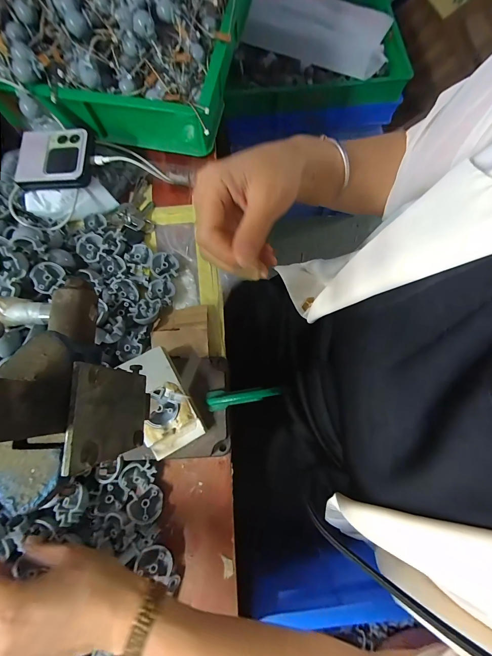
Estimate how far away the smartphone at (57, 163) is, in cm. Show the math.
Opposite edges: (14, 174), (91, 174)
Actual size parallel to the image plane: about 10.2 cm
Size in the image = 91 - 14 = 77 px
Focal length: about 290 px
Distance = focal length * actual size / size in the image = 290 * 10.2 / 77 = 38.4 cm
